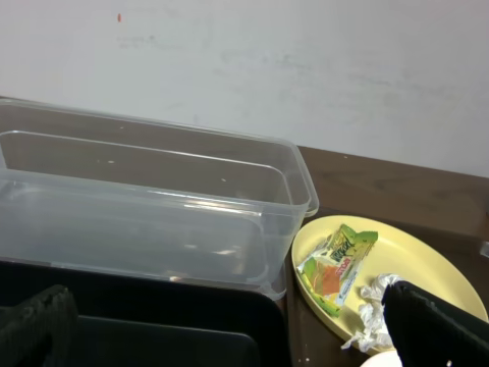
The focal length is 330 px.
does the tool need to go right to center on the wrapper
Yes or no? yes
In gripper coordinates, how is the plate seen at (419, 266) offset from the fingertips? The TCP reaches the plate seen at (419, 266) after a tool-frame translation of 21.0 cm to the right, 16.8 cm down and 21.4 cm forward.
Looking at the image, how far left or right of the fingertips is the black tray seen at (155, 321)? 5.7 cm to the left to line up with the black tray.
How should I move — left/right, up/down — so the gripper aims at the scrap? It needs 12.6 cm to the right and 15.6 cm down.
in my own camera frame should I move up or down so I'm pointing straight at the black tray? It's down.
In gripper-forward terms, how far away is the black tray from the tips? About 11.7 cm, forward only.
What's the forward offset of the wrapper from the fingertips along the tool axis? Roughly 19.7 cm ahead of the tips.
